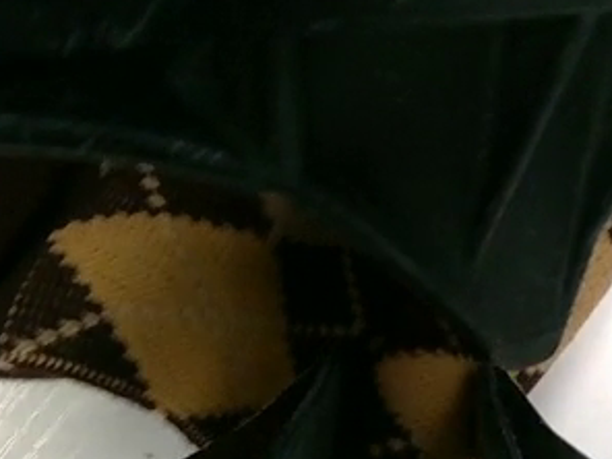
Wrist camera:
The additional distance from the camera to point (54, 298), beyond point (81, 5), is 2.8 inches.
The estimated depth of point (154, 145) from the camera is 3.2 inches.
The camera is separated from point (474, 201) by 4.6 inches.
